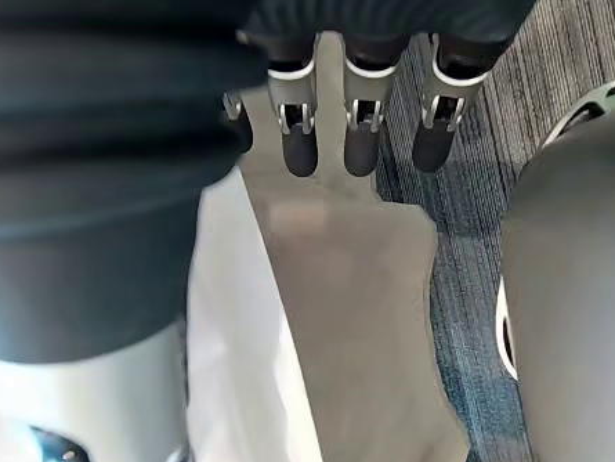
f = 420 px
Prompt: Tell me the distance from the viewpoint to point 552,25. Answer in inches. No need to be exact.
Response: I'd estimate 21 in.

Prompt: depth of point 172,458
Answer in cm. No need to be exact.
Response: That's 7 cm.

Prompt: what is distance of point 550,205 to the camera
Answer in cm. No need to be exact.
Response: About 12 cm.

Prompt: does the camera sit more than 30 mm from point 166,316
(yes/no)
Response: yes

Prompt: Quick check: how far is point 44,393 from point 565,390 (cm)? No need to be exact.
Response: Roughly 12 cm in a straight line.

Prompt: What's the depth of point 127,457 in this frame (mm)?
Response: Approximately 69 mm.

